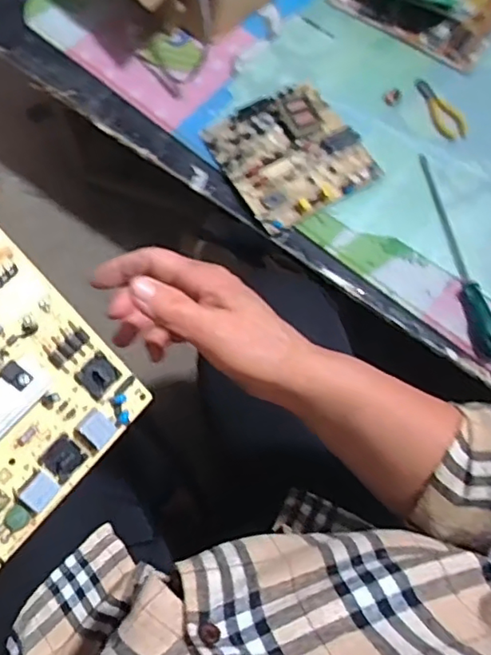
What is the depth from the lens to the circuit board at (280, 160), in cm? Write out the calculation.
Edge pixels: (241, 198), (353, 129)
True size across the view ≈ 17.3 cm
Size in the image = √((353 - 241)² + (198 - 129)²) = 132 px
Focal length ≈ 580 px
Depth = focal length × true size / size in the image = 580 × 17.3 / 132 = 76.0 cm
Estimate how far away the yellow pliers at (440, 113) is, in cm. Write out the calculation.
Edge pixels: (415, 85), (466, 134)
True size across the view ≈ 9.9 cm
Size in the image = √((466 - 415)² + (134 - 85)²) = 71 px
Depth = focal length × true size / size in the image = 580 × 9.9 / 71 = 80.9 cm
